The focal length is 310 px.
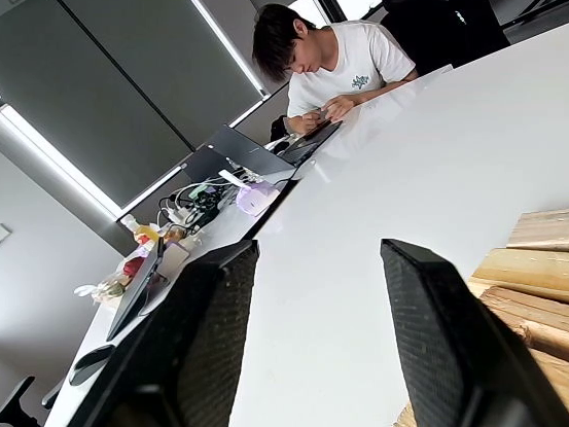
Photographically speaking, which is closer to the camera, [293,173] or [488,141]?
[488,141]

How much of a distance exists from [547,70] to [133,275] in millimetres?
1217

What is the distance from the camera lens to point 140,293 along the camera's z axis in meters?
0.772

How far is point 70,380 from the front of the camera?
64.3 centimetres

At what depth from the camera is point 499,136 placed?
364 mm

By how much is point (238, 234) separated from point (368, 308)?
1.748 feet

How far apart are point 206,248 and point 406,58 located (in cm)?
87.6

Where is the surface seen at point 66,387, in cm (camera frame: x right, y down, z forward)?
(-46.1, 37.0, 68.7)

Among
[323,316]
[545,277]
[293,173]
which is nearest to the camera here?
[545,277]

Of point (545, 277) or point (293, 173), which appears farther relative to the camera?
point (293, 173)

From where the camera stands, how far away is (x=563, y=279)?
0.165 m

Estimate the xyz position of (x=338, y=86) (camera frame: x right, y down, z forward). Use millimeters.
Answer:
(185, -433, 1080)

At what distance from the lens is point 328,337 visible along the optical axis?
11.38 inches

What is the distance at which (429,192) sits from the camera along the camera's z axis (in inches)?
14.57

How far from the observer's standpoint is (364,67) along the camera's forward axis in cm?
103.0

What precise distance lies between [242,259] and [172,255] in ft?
2.893

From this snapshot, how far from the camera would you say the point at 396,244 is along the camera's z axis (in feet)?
0.301

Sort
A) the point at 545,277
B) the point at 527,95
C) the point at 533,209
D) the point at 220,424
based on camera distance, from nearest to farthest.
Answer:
the point at 220,424 < the point at 545,277 < the point at 533,209 < the point at 527,95

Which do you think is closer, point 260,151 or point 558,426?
point 558,426

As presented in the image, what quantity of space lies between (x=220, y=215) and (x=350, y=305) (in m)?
0.845

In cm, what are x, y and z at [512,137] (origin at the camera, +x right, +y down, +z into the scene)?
(26.3, -8.8, 34.5)

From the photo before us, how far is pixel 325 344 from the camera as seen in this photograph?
0.285 metres

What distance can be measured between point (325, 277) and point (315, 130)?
83.5 cm
